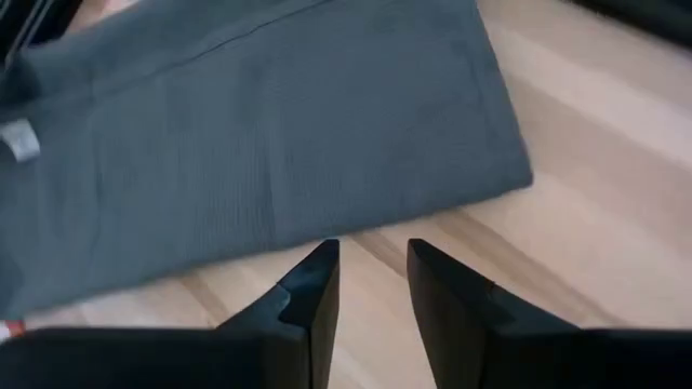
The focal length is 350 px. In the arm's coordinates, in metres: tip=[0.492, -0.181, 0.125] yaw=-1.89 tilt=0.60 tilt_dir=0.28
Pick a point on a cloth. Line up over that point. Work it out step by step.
Cloth: pixel (255, 125)
Where the gripper would land: (432, 246)
Gap right in the image ~ -0.124 m
Gap up in the image ~ 0.089 m
Image right, in the arm's axes = (cos(yaw), sin(yaw)) = (cos(-1.89), sin(-1.89)) = (-0.314, -0.949)
Image up, in the arm's axes = (-sin(yaw), cos(yaw)) = (0.949, -0.314)
Move = gap right * image right + gap up * image up = -0.124 * (-0.314, -0.949) + 0.089 * (0.949, -0.314) = (0.123, 0.090) m
New position = tip + move = (0.492, -0.181) + (0.123, 0.090) = (0.615, -0.091) m
Length of the move = sqrt(0.123**2 + 0.090**2) = 0.152 m
Already lined up (within 0.02 m)? 0.152 >= 0.02, so no
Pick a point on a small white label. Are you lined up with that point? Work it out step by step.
Small white label: pixel (17, 134)
Where the gripper would land: (432, 246)
Gap right in the image ~ -0.391 m
Gap up in the image ~ 0.107 m
Image right, in the arm's axes = (cos(yaw), sin(yaw)) = (cos(-1.89), sin(-1.89)) = (-0.314, -0.949)
Image up, in the arm's axes = (-sin(yaw), cos(yaw)) = (0.949, -0.314)
Move = gap right * image right + gap up * image up = -0.391 * (-0.314, -0.949) + 0.107 * (0.949, -0.314) = (0.224, 0.337) m
New position = tip + move = (0.492, -0.181) + (0.224, 0.337) = (0.716, 0.156) m
Length of the move = sqrt(0.224**2 + 0.337**2) = 0.405 m
Lined up (within 0.02 m)? 0.405 >= 0.02, so no
